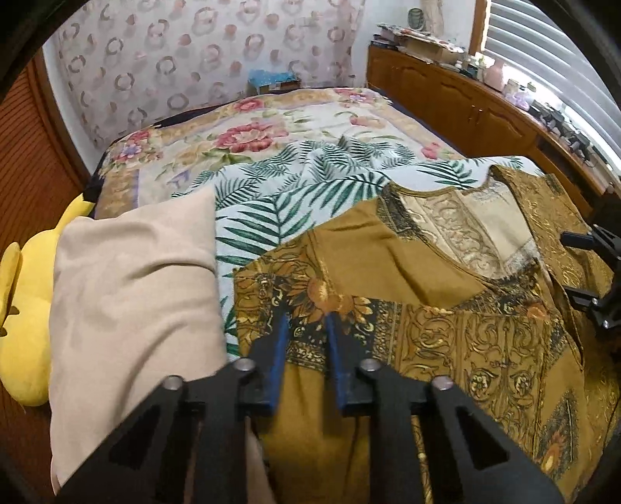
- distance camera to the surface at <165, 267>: 10 cm.
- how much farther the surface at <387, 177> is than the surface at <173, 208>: 6 cm.
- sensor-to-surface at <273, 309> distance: 13 cm.
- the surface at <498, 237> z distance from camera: 16 cm.
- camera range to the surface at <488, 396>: 9 cm.
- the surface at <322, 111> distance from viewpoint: 89 cm.
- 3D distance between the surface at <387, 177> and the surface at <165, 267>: 19 cm.
